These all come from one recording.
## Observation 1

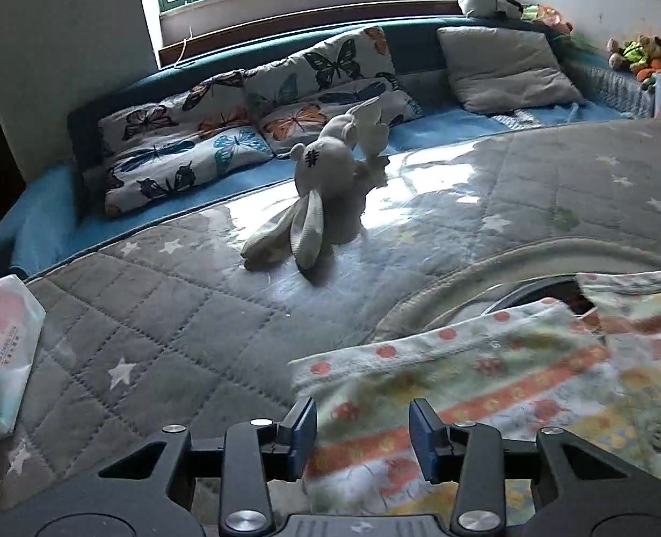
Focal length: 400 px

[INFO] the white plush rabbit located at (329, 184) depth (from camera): 0.320 meters
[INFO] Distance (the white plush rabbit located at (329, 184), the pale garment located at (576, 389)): 0.236 meters
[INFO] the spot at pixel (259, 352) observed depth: 0.221 meters
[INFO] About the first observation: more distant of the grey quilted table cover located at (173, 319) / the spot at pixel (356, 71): The spot at pixel (356, 71)
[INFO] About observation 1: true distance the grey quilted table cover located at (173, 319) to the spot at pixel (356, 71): 1.429 meters
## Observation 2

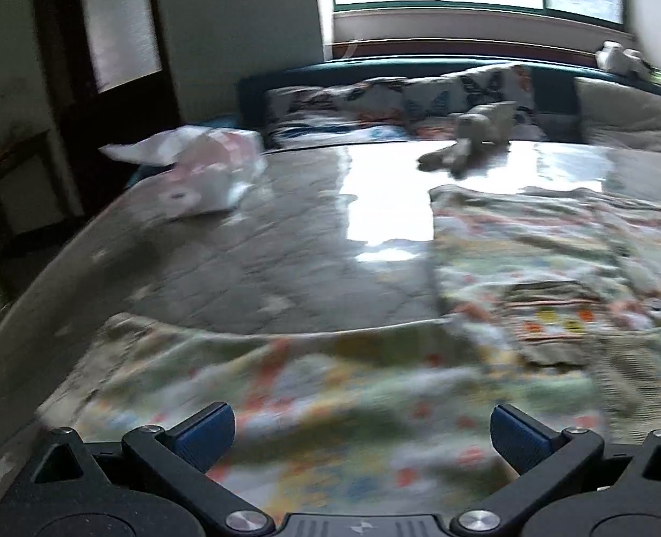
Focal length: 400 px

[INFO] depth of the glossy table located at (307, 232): 0.343 meters
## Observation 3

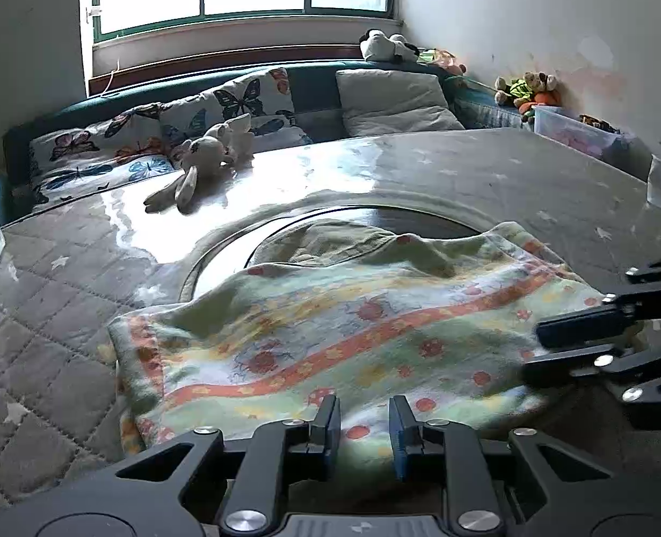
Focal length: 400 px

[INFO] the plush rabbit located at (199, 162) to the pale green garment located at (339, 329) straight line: 0.337 meters
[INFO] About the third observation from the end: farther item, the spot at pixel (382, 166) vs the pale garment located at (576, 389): The spot at pixel (382, 166)
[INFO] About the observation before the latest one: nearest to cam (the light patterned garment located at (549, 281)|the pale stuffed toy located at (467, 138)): The light patterned garment
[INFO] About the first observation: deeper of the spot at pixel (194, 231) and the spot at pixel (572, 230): The spot at pixel (194, 231)
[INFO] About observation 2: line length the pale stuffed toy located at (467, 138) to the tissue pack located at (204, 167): 0.318 meters
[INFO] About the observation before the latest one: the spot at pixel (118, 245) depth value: 0.392 meters
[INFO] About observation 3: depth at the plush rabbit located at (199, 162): 0.457 meters
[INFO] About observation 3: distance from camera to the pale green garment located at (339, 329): 0.212 meters
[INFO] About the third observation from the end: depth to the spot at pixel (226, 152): 1.241 meters
